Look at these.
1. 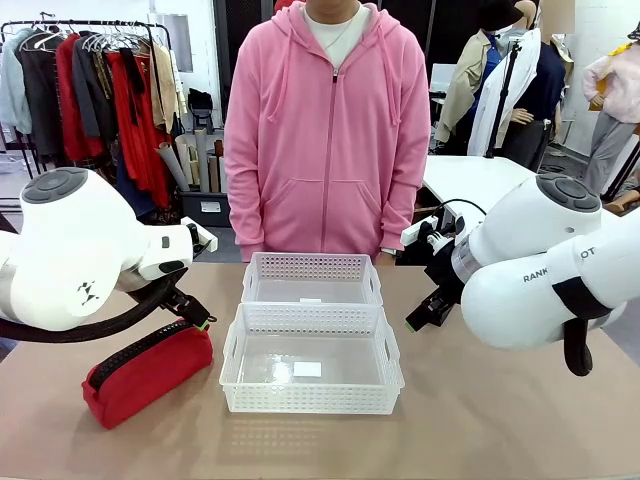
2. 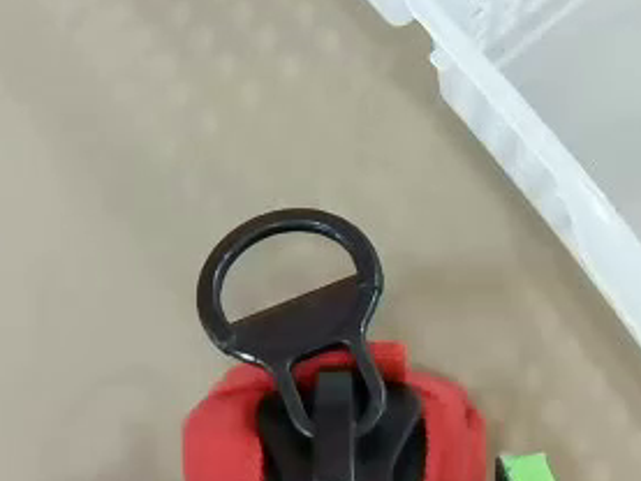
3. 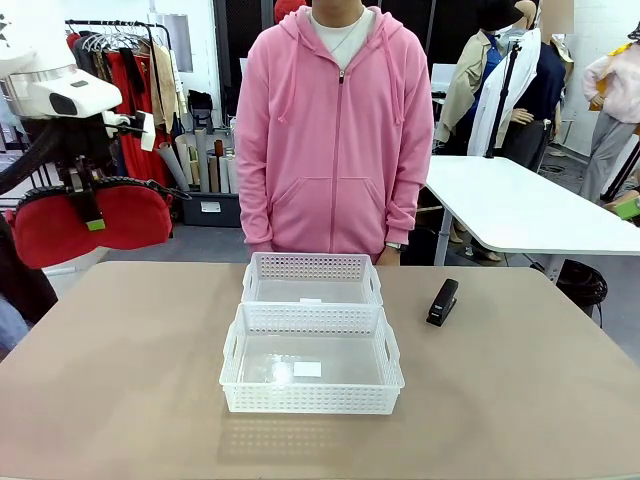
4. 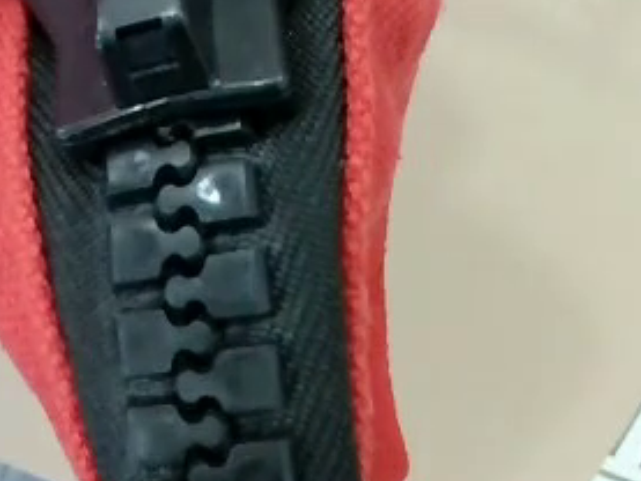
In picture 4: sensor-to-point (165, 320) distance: 0.07 m
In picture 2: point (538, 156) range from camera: 0.18 m
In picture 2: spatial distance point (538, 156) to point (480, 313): 0.08 m
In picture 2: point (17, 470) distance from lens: 0.25 m
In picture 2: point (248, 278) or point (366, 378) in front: Point (366, 378)
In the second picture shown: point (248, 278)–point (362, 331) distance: 0.08 m
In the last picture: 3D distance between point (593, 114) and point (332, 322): 0.37 m
